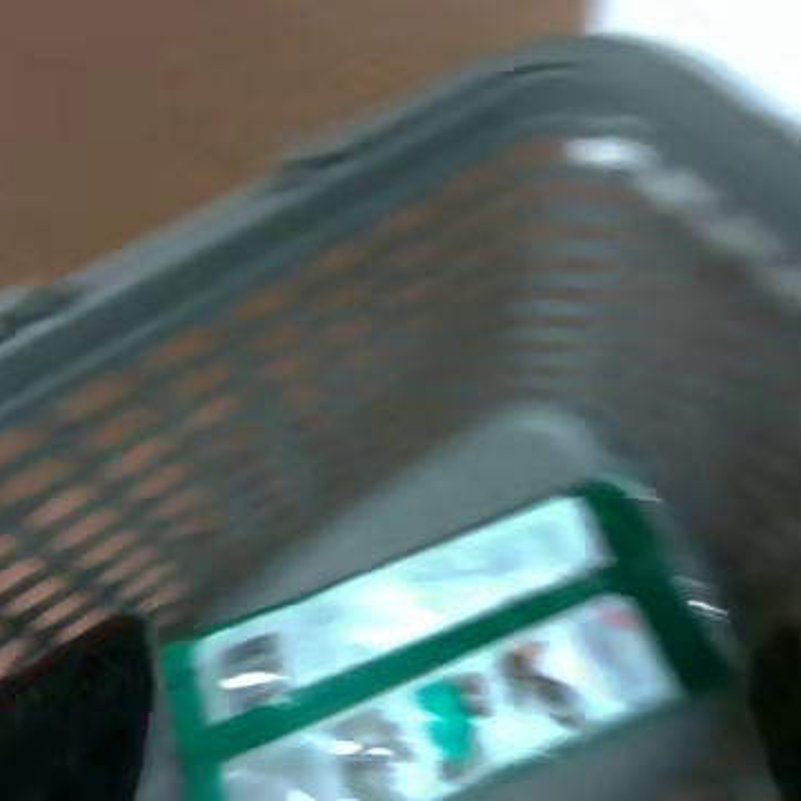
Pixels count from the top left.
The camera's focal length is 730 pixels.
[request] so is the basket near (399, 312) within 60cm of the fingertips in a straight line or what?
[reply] yes
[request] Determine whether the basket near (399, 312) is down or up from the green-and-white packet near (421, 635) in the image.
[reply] up
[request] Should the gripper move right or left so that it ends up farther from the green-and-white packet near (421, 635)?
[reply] right
